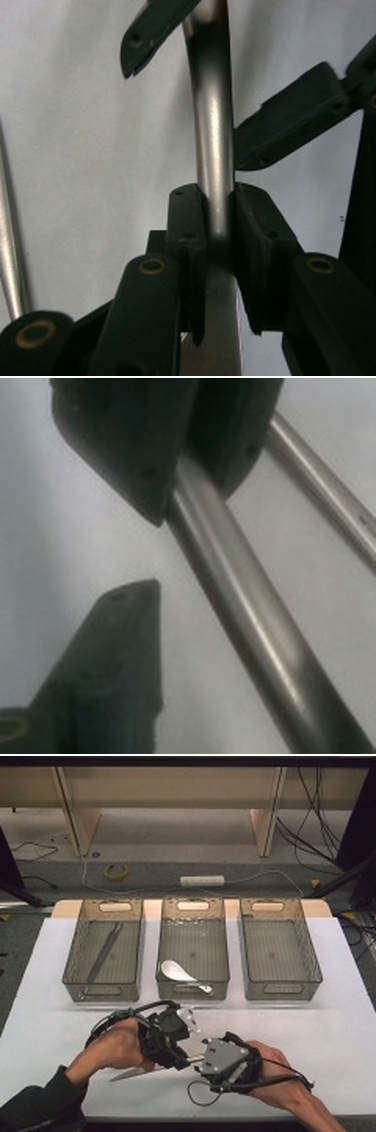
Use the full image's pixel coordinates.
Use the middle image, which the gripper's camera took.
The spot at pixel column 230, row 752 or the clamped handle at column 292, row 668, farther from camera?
the spot at pixel column 230, row 752
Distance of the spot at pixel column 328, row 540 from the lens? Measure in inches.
7.1 inches
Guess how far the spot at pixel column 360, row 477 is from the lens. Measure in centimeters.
19.6 centimeters
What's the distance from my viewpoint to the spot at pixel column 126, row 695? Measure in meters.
0.073 meters
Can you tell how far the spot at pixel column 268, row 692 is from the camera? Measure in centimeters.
9.3 centimeters
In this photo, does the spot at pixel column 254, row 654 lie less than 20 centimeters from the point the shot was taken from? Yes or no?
yes
